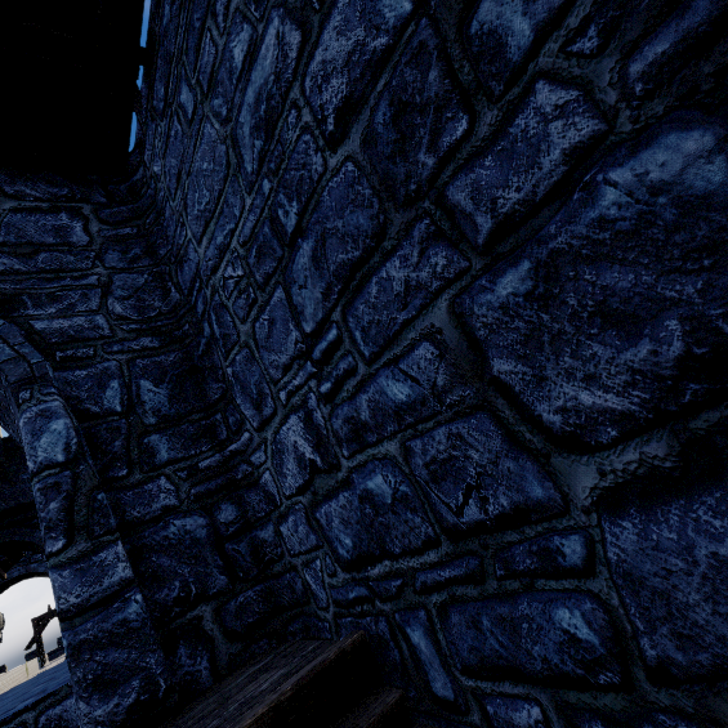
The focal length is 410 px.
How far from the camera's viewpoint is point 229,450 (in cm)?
436

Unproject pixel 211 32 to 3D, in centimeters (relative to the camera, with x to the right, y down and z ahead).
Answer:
(-120, -264, 323)

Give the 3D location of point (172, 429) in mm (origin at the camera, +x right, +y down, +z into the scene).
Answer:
(-1977, 672, 4401)

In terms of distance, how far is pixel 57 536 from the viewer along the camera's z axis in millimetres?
3396

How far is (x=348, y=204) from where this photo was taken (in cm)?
233

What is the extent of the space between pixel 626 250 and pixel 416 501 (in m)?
1.65

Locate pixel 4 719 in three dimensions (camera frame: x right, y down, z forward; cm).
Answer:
(-351, 348, 437)

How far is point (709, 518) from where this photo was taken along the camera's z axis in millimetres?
1271

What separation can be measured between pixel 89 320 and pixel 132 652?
3138 millimetres

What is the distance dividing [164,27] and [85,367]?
135 inches

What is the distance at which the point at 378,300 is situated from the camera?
229 cm

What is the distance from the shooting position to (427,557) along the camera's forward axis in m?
2.37

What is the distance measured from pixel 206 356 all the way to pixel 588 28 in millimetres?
4232

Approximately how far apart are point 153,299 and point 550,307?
4662mm

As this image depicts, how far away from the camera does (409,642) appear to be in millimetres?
2649

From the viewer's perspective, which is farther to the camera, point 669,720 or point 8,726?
point 8,726

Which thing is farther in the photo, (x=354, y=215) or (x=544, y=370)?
(x=354, y=215)

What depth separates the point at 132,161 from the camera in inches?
213

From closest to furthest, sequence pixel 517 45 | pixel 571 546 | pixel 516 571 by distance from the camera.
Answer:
1. pixel 517 45
2. pixel 571 546
3. pixel 516 571

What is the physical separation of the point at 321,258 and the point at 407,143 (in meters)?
0.94

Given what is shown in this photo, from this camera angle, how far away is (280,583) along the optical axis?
13.1 ft

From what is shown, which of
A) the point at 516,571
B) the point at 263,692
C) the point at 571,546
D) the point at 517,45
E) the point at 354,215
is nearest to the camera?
the point at 517,45

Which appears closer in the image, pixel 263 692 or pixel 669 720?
pixel 669 720
